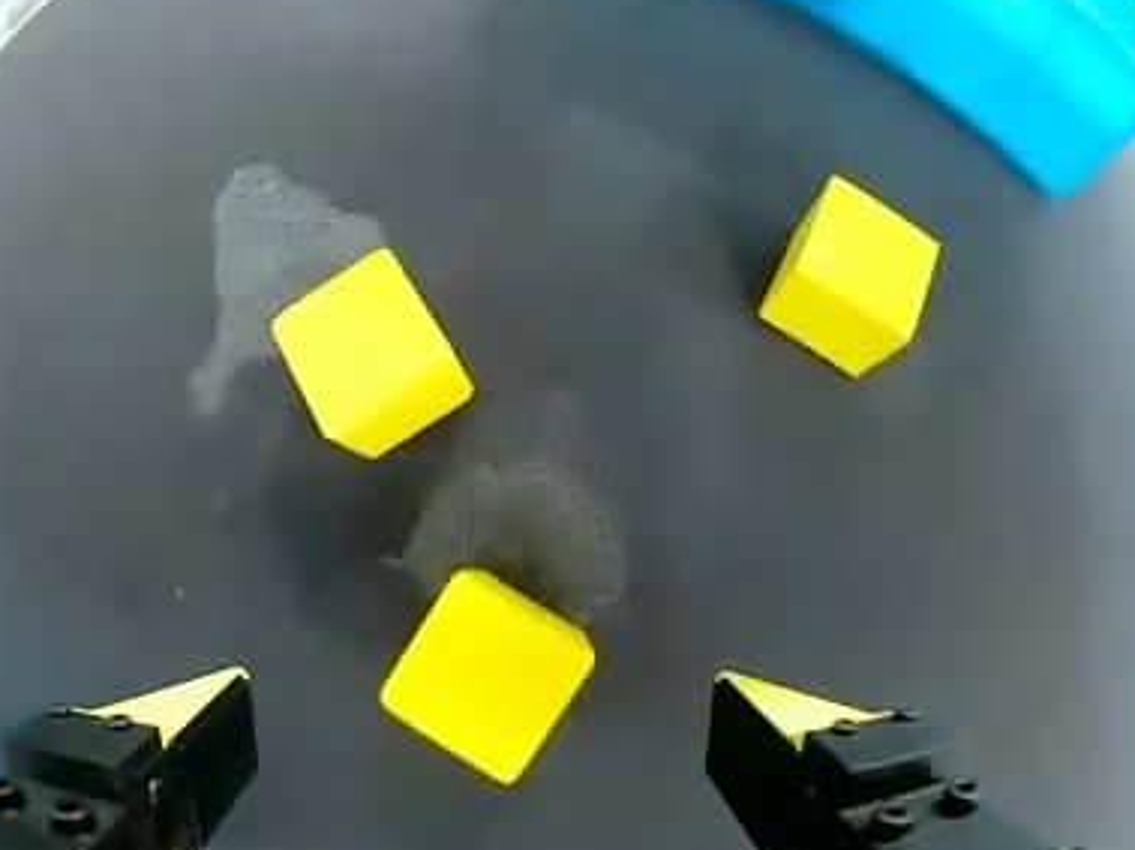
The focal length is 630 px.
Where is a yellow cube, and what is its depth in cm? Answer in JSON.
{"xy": [487, 674], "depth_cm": 10.8}
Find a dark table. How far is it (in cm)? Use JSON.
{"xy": [629, 106], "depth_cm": 16.0}
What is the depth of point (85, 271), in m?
0.170
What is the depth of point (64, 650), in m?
0.149
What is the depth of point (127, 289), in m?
0.166
